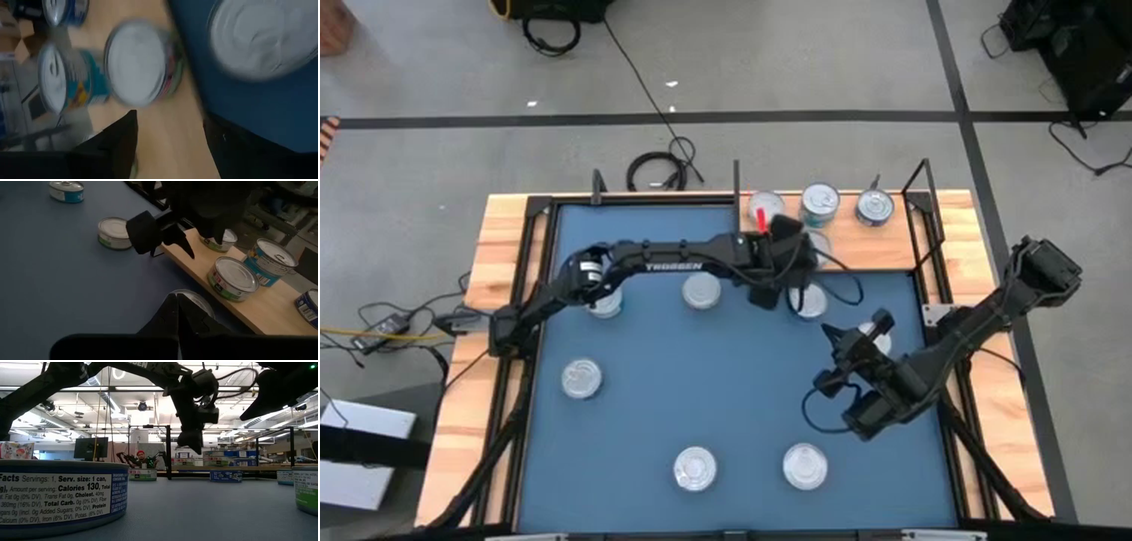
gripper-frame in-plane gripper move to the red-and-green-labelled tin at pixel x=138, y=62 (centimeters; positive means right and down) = [-3, -3]
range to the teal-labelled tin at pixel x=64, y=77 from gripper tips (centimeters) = 13
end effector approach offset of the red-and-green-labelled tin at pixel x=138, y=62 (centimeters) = 5
